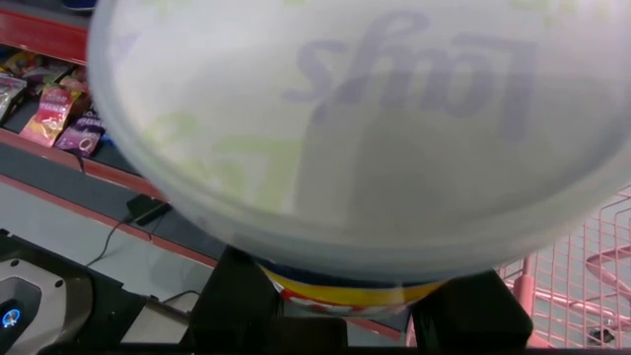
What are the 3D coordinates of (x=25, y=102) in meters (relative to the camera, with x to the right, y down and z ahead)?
(-0.783, -0.205, 0.877)

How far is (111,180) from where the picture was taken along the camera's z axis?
0.783m

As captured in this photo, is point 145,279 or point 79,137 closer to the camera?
point 79,137

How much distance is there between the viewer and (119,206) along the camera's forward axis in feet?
3.760

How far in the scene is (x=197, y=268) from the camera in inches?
43.98

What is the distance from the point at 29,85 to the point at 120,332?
934 millimetres

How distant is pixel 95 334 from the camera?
0.301 m

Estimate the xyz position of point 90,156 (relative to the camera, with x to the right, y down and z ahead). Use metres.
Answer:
(-0.539, -0.051, 0.779)

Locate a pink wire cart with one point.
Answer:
(582, 286)

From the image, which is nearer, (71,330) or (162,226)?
(71,330)

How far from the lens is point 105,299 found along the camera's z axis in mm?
322

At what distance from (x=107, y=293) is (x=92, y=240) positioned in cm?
108.2

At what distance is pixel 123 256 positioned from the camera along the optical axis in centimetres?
116.9

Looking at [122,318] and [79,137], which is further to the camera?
[79,137]

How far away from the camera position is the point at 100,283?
333 mm

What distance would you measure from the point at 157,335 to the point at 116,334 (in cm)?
4.2

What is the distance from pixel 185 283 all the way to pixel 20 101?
28.07 inches

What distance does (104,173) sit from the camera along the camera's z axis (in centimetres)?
78.1
